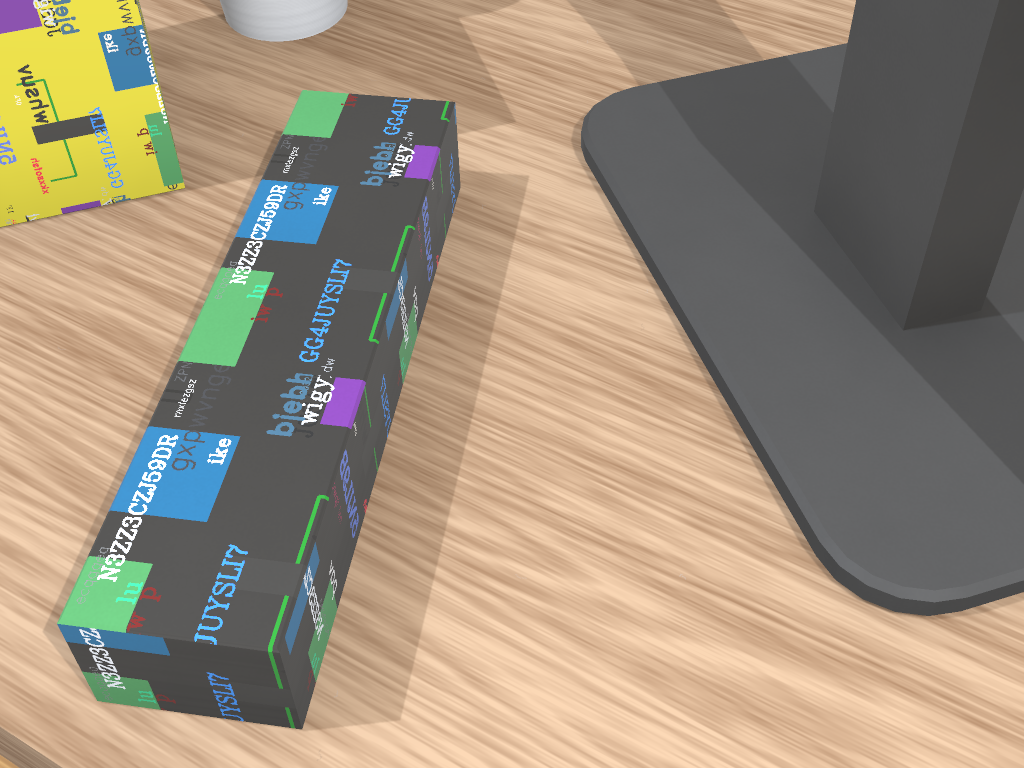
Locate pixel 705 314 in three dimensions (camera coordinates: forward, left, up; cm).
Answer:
(36.8, -5.6, 2.0)

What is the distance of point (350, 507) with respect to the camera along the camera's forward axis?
31.6 centimetres

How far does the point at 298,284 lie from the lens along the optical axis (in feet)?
1.124

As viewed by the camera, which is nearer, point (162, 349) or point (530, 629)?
point (530, 629)

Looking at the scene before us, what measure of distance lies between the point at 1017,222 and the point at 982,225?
2.40 inches

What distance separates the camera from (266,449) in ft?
0.997

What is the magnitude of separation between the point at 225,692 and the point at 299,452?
57 millimetres

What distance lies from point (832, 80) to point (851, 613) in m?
0.211

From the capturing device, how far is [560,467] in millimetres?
343

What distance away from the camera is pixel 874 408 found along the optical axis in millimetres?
342

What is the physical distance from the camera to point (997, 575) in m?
0.306

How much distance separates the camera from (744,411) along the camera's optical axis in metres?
0.345

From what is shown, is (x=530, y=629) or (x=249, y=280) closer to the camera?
(x=530, y=629)

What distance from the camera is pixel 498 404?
35.9cm

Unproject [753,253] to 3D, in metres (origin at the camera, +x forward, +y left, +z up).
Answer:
(0.385, -0.073, 0.039)

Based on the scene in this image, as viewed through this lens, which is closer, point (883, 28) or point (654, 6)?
point (883, 28)

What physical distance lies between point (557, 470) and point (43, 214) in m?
0.196
